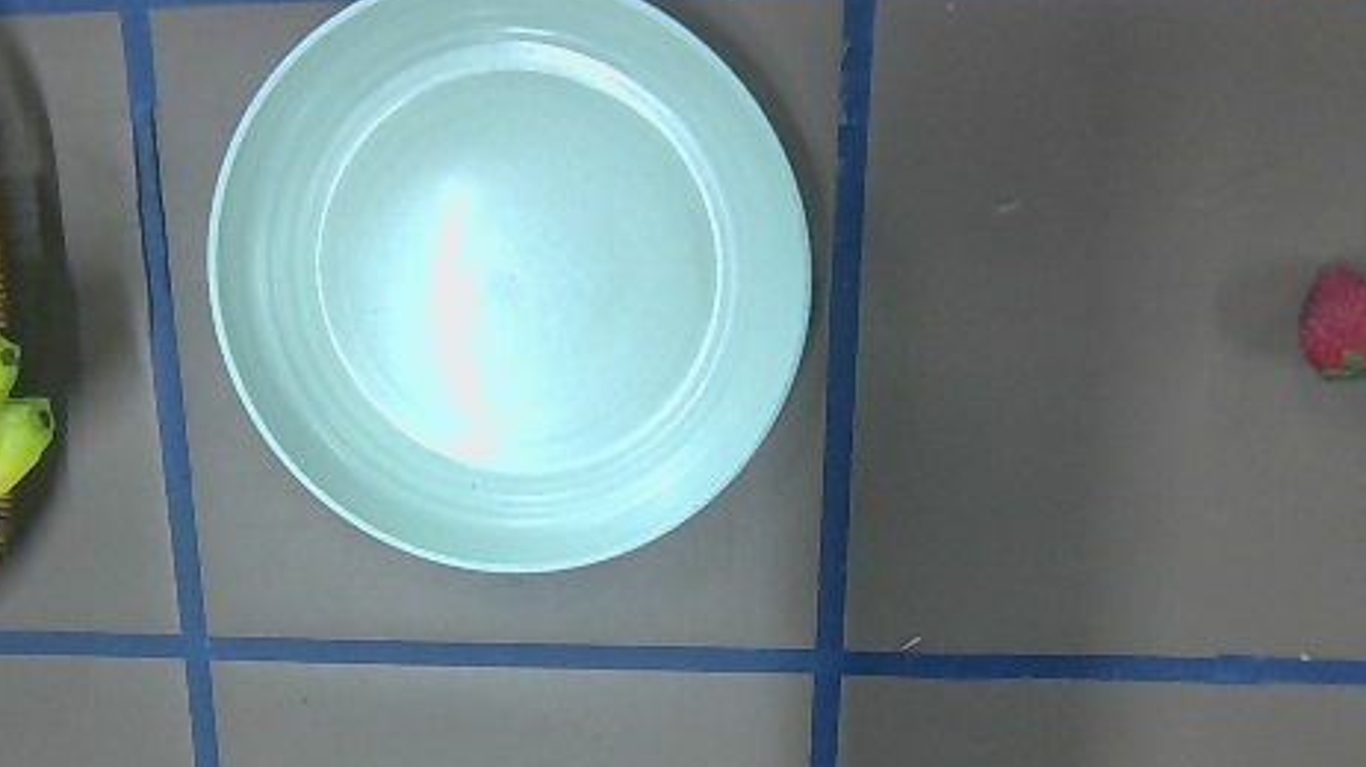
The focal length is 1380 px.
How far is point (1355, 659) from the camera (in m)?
0.49
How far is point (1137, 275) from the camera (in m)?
0.46
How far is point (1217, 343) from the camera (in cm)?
46.0
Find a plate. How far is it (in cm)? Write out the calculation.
Location: (511, 231)
Edge pixels: (210, 268), (809, 268)
Size in pixels = 809 - 210 = 599 px
Physical size ≈ 19.8 cm
Distance from the camera = focal length * physical size / size in pixels = 1380 * 19.8 / 599 = 45.6 cm
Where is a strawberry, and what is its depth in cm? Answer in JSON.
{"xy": [1355, 325], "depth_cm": 43.1}
